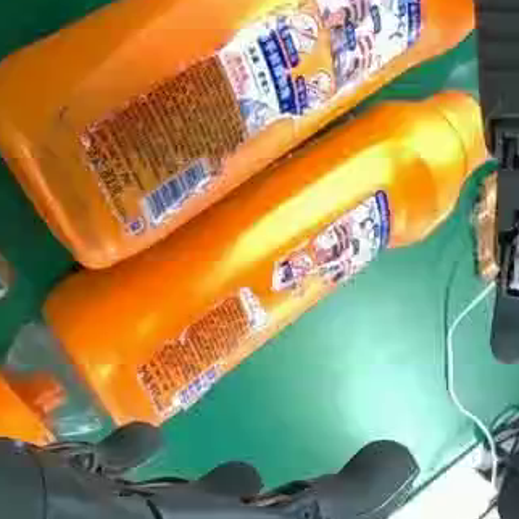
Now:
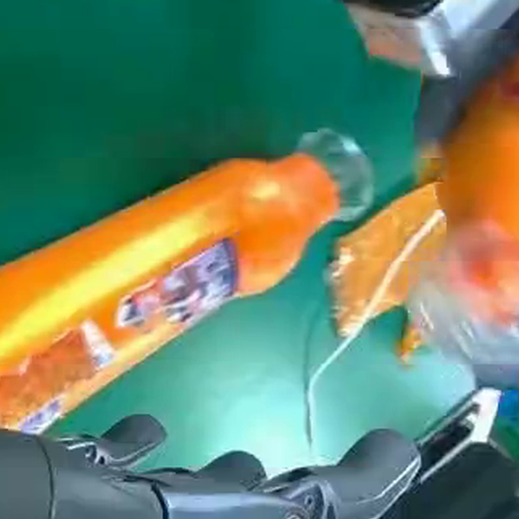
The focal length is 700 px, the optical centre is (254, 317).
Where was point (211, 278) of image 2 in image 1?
[364, 233]
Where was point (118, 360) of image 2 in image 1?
[272, 322]
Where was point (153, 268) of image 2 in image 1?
[307, 229]
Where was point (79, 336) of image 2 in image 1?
[235, 302]
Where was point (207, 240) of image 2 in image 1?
[360, 196]
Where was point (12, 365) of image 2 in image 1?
[171, 335]
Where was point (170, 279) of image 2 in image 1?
[323, 238]
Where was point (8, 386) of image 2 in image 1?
[170, 355]
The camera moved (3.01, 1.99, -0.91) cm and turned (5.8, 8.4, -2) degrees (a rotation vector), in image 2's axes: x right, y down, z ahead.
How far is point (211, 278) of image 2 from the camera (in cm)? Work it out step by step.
Same point in image 1: (364, 233)
Lens distortion: small
Without the rotation = (364, 233) rotated by (-5.8, -8.4, 2) degrees = (262, 307)
Parallax in x = 262 - 211 = 51 px
Pixels from centre = 262 - 254 = 8 px
Depth = (focal length × move right - pixels from centre × move ahead) / parallax = (700 × 3.01 - 8 × (-0.91)) / 51 = (2107 - (-7.28)) / 51 = 2114.28 / 51 = 41.5 cm
